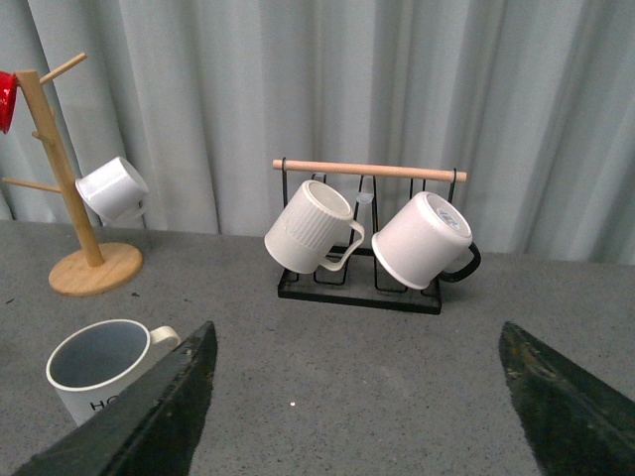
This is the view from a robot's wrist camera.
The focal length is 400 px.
- the cup at (106, 354) approach-axis distance ahead of gripper: 197 mm
- gripper line to the cup at (106, 354), vertical (wrist cam): 213 mm down
- L/R offset from the gripper to the cup at (106, 354): 213 mm left
